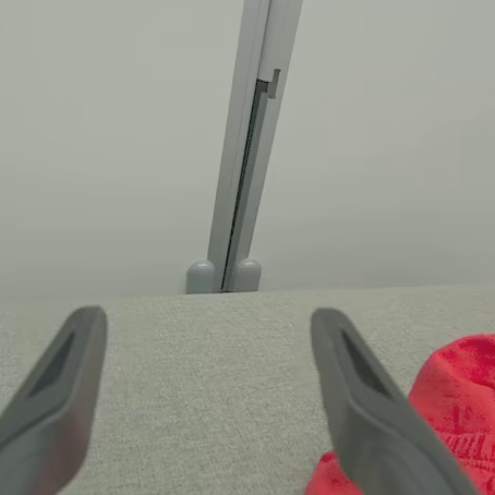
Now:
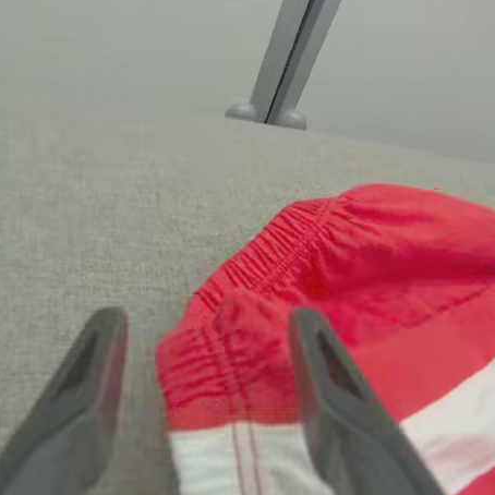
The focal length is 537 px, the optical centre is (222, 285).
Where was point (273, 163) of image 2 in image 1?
[221, 334]
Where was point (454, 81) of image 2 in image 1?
[383, 207]
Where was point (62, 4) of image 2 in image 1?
[33, 205]
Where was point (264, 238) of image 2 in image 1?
hidden
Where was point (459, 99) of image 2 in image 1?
[392, 220]
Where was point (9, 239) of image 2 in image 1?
hidden
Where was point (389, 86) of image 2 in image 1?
[328, 221]
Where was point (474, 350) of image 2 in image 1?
hidden
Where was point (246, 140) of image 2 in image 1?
[198, 316]
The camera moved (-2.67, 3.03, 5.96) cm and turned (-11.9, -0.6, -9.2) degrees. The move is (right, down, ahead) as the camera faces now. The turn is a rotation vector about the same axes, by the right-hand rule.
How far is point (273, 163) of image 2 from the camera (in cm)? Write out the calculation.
Match in image 1: (221, 334)
Lens distortion: small
With the camera's turn undone = (221, 334) rotated by (11.9, 0.6, 9.2) degrees = (228, 222)
Disparity in y = 222 - 163 = 59 px
Pixels from centre = 222 - 285 = -63 px
Depth = (focal length * move down - pixels from centre * move ahead) / disparity = (537 * 3.03 - (-63) * 5.96) / 59 = (1627.11 - (-375.48)) / 59 = 2002.59 / 59 = 33.9 cm
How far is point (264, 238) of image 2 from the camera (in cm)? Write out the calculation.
Match in image 1: hidden, so can't triangulate
Depth by eye ≈ 22.3 cm
